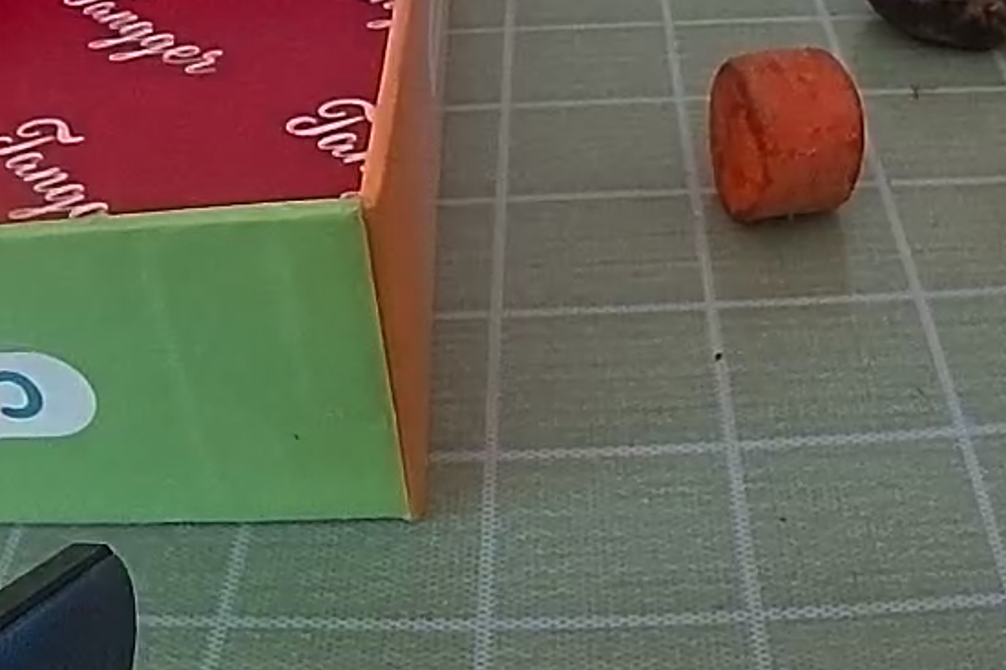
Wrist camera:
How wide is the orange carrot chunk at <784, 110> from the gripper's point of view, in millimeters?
29 millimeters
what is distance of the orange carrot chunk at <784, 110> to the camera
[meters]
0.234 meters
